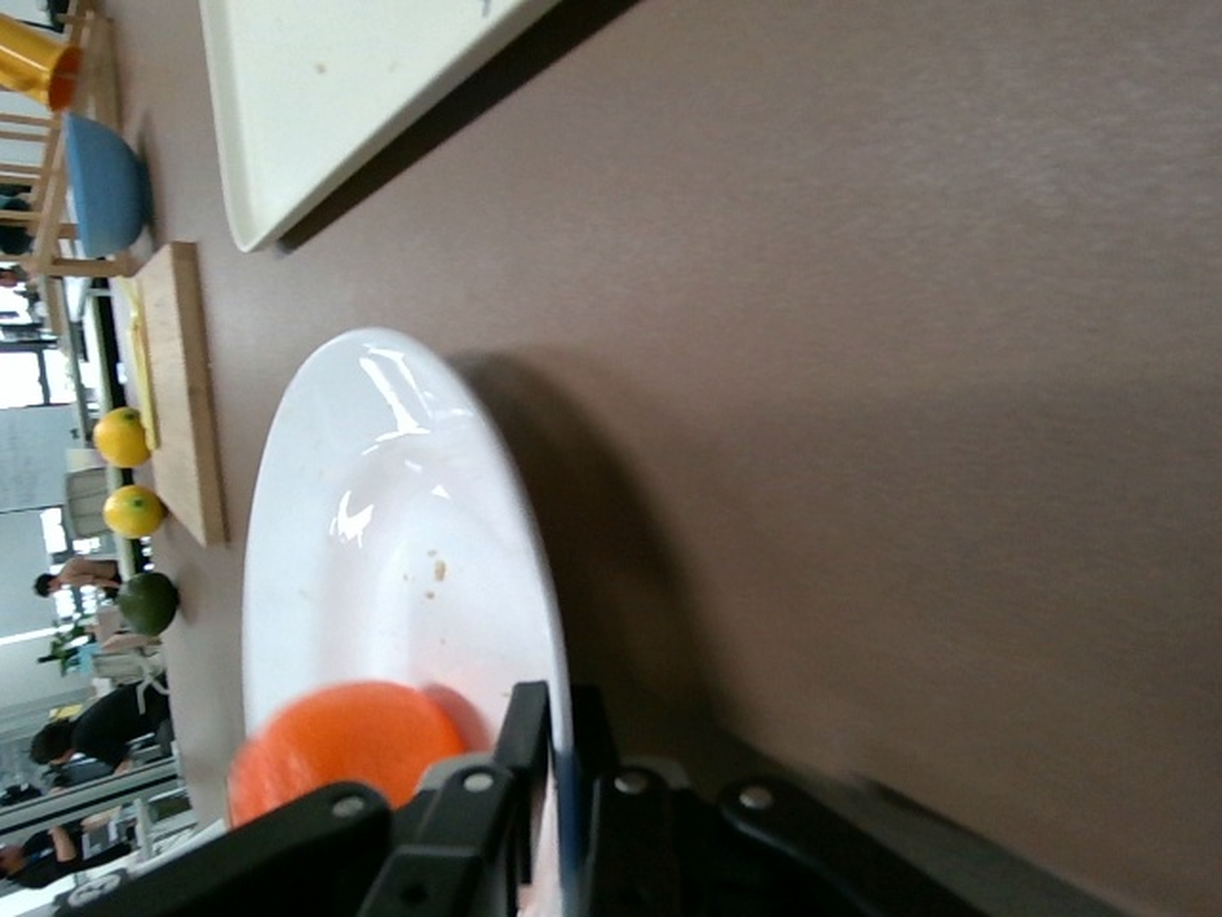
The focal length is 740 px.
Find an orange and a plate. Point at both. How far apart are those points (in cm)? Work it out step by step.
Orange: pixel (335, 744), depth ≈ 20.1 cm
Plate: pixel (380, 554), depth ≈ 24.9 cm
Difference across the image ≈ 4.6 cm
Depth difference = 24.9 - 20.1 = 4.8 cm
Total distance = √(difference across the image² + depth difference²) = √(4.6² + 4.8²) = 6.6 cm
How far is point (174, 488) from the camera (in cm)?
69.6
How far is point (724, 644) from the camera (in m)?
0.14
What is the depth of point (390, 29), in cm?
22.4
